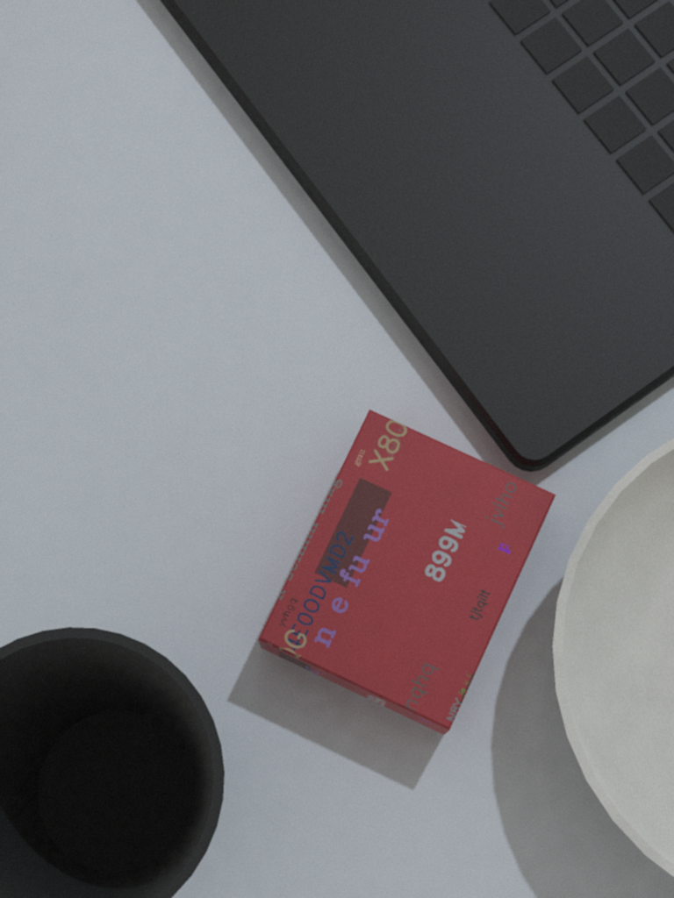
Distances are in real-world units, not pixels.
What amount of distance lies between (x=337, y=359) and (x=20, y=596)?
0.453 ft

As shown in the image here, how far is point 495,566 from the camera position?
544mm

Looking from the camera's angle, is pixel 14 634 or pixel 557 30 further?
pixel 557 30

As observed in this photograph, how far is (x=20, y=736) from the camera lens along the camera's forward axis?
518mm

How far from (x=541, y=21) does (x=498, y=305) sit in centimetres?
11.1

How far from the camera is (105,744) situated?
55.2 centimetres

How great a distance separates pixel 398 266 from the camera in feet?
1.914

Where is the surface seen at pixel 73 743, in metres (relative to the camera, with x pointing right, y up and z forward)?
(-0.088, -0.098, 0.553)

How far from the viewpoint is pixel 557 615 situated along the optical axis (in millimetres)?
526

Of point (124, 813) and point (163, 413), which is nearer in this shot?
point (124, 813)

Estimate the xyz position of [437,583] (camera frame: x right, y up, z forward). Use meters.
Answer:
(0.033, -0.044, 0.543)

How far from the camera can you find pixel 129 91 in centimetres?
61.1

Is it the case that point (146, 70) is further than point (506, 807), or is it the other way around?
point (146, 70)

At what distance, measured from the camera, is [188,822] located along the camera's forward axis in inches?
21.53

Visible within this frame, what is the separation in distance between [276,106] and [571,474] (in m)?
0.170

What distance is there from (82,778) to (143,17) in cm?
27.9

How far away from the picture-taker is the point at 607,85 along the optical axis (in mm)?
599

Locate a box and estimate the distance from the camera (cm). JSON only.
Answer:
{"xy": [406, 572], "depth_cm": 54.4}
